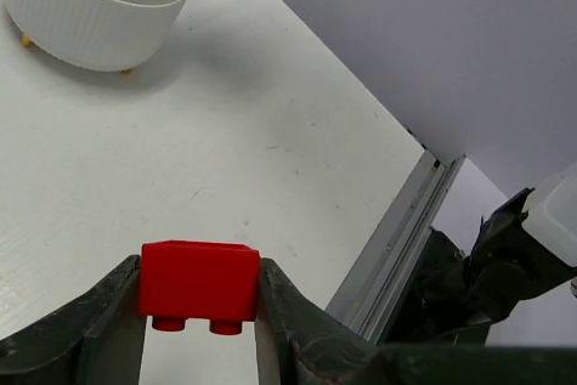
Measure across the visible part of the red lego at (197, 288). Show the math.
Real size ≈ 2.0 cm
Edge pixels: (196, 317), (201, 241)
Size in the image = √((201 − 196)² + (317 − 241)²) = 76 px
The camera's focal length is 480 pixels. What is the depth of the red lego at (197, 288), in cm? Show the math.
Distance from the camera = focal length × real size ÷ size in the image = 480 × 2.0 ÷ 76 = 12.6 cm
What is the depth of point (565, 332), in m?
0.61
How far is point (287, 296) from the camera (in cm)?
10.7
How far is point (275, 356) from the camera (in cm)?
8.9
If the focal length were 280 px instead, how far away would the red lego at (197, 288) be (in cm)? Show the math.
Distance from the camera = focal length × real size ÷ size in the image = 280 × 2.0 ÷ 76 = 7.4 cm
